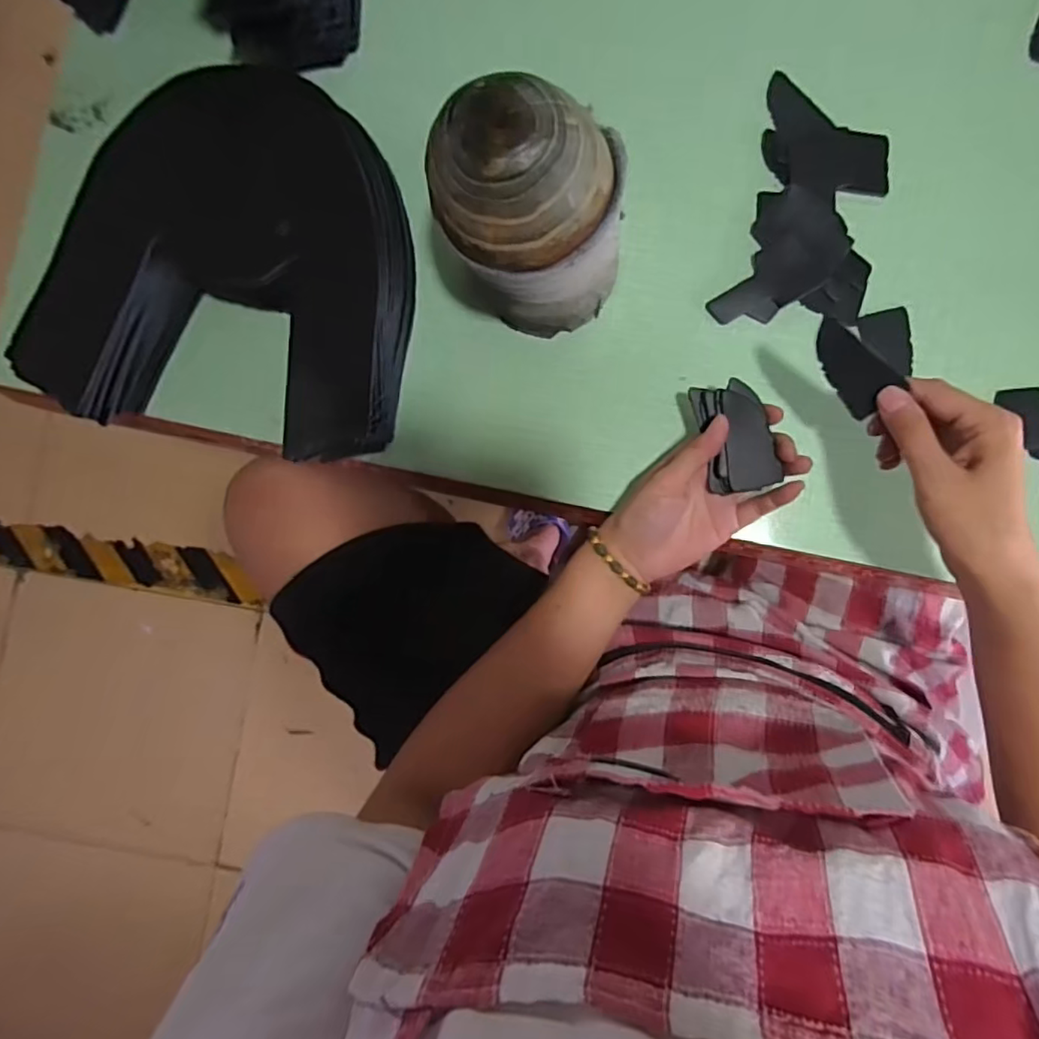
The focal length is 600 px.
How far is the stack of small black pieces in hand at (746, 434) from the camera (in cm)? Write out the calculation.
Endpoints: (729, 380), (755, 494)
Actual span ≈ 7.9 cm
Span in the image = √((755 − 729)² + (494 − 380)²) = 117 px
Depth = focal length × actual span ÷ span in the image = 600 × 7.9 ÷ 117 = 40.5 cm
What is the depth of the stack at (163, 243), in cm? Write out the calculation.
Endpoints: (7, 346), (409, 344)
Actual span ≈ 27.8 cm
Span in the image = √((409 − 7)² + (346 − 344)²) = 402 px
Depth = focal length × actual span ÷ span in the image = 600 × 27.8 ÷ 402 = 41.5 cm
